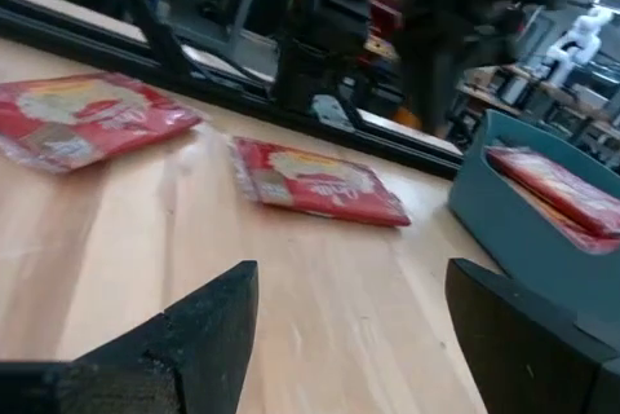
Estimate how far the basket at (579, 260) sits to the left or right of the gripper tips. Measure in millimetres. 215 mm to the right
In gripper-forward terms, how far away is the packets from the tips? Measure in millimetres. Roughly 275 mm
